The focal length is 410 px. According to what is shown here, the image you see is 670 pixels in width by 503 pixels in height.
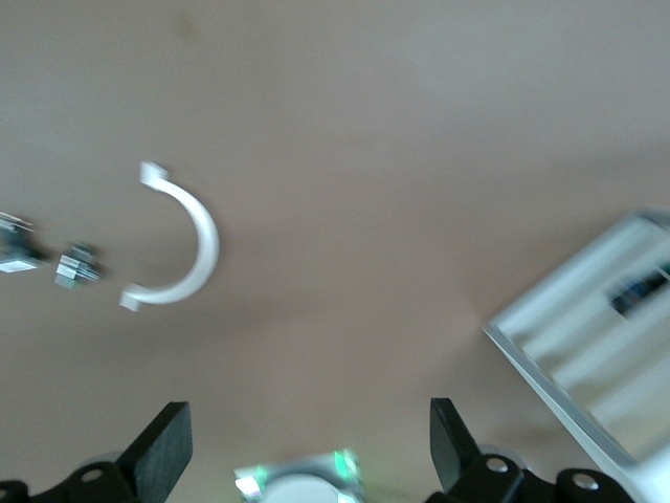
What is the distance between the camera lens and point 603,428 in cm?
39.8

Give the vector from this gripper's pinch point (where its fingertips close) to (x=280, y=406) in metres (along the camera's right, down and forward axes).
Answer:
(-0.079, 0.168, 0.457)

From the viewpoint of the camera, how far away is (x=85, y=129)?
0.493m

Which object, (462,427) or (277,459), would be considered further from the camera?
(277,459)

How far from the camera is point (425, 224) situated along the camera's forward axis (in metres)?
0.554

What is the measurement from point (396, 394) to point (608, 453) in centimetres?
30.6

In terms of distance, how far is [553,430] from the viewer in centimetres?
67.1

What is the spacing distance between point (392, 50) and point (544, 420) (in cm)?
61.4

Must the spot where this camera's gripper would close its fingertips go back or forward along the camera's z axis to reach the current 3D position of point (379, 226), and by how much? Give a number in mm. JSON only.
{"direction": "forward", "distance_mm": 387}

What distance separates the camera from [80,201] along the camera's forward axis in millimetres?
516

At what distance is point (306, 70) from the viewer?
49.0 centimetres

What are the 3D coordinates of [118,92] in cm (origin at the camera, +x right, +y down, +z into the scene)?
(-26.4, -19.6, 48.3)

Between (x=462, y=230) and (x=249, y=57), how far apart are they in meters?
0.351

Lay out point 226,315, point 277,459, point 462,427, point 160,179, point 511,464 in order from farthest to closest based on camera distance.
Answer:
point 277,459
point 226,315
point 160,179
point 462,427
point 511,464

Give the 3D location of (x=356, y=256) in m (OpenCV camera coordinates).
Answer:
(0.025, 0.000, 0.561)

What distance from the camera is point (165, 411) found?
0.463ft

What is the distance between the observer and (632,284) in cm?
49.3

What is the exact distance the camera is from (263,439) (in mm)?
637

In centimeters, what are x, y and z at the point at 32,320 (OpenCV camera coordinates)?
(-42.2, 8.9, 55.6)

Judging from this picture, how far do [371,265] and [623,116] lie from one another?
0.386 metres

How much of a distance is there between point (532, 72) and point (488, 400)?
18.97 inches

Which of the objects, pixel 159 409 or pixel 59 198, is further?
pixel 159 409

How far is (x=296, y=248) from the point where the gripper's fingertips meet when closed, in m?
0.398

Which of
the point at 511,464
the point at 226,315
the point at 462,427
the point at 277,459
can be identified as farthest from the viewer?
the point at 277,459

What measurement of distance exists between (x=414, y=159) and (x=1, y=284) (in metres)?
0.574

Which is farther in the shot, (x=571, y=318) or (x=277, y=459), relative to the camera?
(x=277, y=459)

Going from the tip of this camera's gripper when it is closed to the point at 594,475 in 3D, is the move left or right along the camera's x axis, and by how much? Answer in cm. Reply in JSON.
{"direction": "right", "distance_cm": 7.1}
